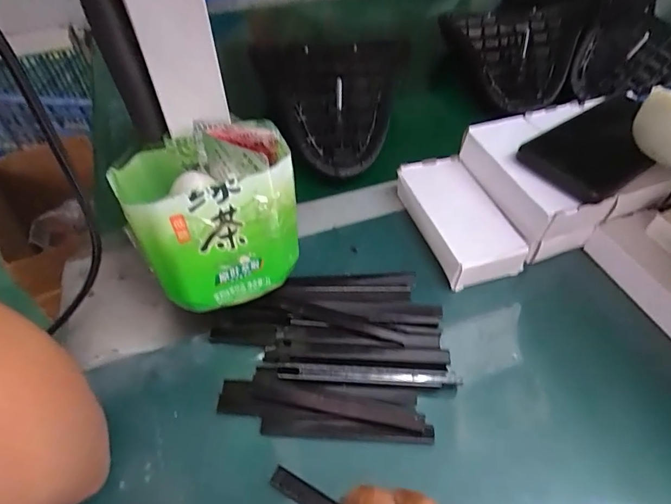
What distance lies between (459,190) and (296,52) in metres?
0.282

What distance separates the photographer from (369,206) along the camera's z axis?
43.0cm

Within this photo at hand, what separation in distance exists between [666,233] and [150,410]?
1.360ft

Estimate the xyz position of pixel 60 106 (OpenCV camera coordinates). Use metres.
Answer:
(-0.752, -0.397, 1.187)

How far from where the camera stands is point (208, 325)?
338 mm

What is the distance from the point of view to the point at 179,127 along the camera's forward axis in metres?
0.283

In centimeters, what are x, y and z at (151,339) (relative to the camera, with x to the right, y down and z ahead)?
(-14.0, 6.6, 33.0)

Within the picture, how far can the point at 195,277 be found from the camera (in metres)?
0.275

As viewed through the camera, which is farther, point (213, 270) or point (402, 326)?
point (402, 326)

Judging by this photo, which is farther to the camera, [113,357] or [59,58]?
[59,58]

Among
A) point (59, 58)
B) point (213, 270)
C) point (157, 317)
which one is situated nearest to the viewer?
point (213, 270)

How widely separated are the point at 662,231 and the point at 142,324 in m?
0.423

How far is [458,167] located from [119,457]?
36.2 cm

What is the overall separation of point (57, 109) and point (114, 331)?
3.758 ft

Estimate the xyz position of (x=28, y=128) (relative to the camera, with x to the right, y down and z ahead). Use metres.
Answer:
(-0.912, -0.365, 1.290)

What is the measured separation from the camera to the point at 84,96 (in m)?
1.165

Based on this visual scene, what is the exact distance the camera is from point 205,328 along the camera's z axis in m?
0.336

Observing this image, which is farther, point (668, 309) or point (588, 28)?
point (588, 28)

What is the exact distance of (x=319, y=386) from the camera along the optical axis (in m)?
0.296

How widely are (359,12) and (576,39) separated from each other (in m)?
0.527

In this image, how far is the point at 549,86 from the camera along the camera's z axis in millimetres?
547

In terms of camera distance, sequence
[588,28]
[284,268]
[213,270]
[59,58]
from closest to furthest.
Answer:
1. [213,270]
2. [284,268]
3. [588,28]
4. [59,58]

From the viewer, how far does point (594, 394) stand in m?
0.406
